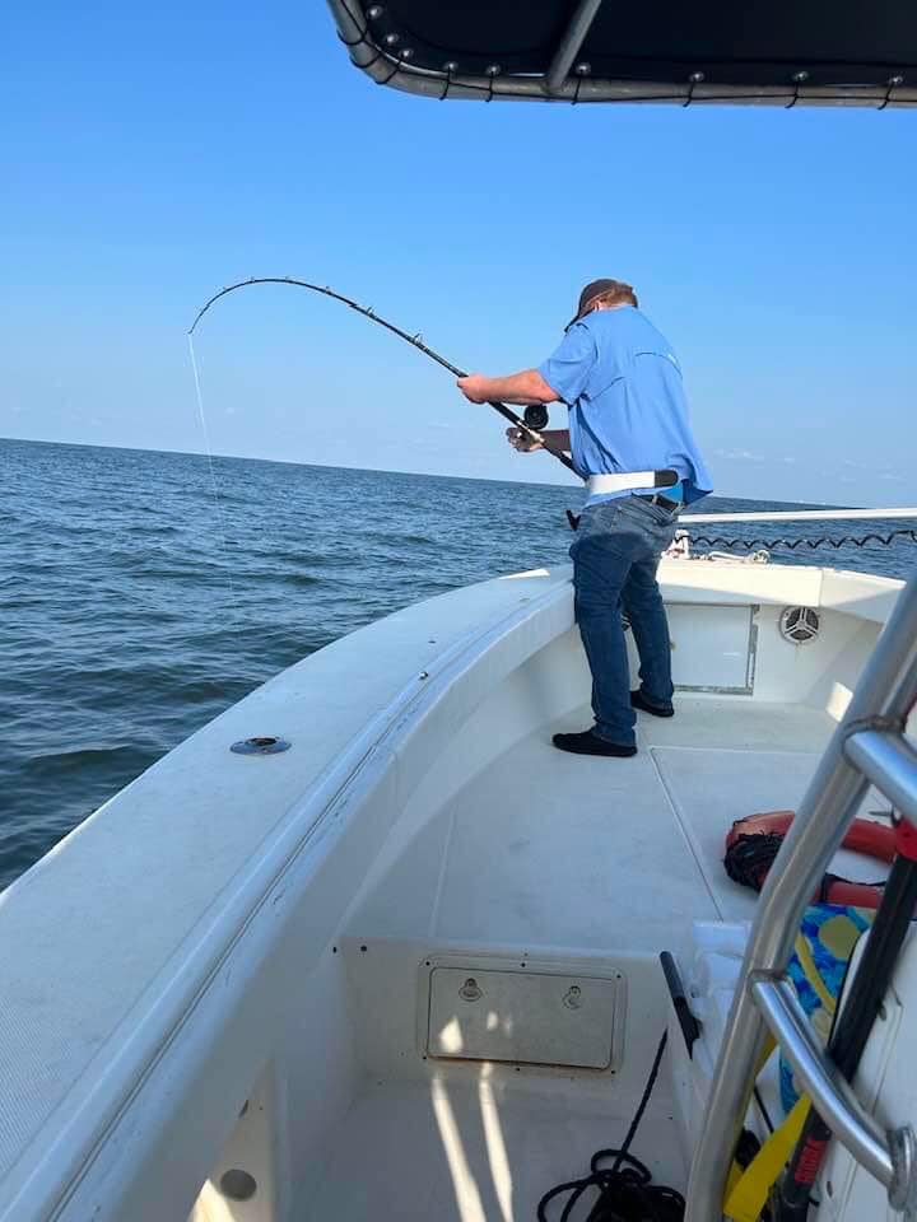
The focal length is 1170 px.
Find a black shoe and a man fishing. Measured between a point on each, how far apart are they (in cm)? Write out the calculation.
Black shoe: at (591, 745), depth: about 413.8 cm
Man fishing: at (622, 493), depth: about 406.1 cm
Gap in the image plane: about 88.8 cm
Depth gap = 413.8 - 406.1 = 7.7 cm
Straight-line distance = sqrt(gap in the image plane^2 + depth gap^2) = sqrt(88.8^2 + 7.7^2) = 89.1 cm
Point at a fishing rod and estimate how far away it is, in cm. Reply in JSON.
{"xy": [508, 414], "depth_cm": 483.0}
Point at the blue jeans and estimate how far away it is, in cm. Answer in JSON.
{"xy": [625, 588], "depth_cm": 445.3}
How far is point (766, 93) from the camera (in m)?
2.493
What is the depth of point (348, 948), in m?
2.788
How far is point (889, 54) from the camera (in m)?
2.394
